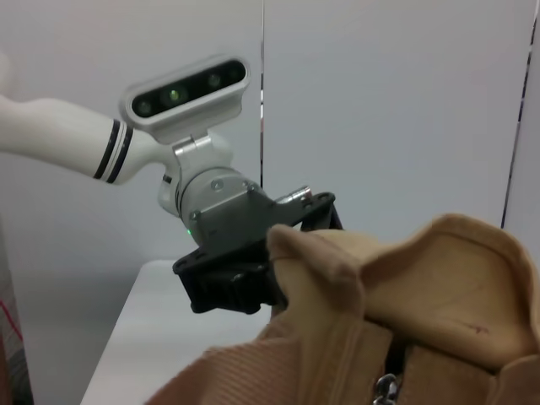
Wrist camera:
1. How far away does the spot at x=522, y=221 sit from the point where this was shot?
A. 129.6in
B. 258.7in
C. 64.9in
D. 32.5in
D.
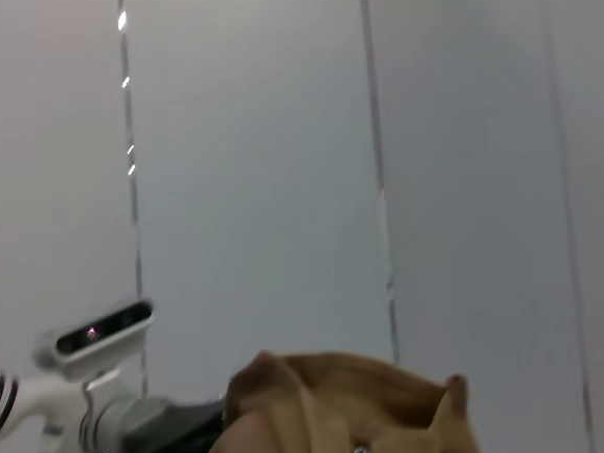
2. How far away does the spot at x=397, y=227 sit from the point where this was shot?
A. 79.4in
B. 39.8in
B.
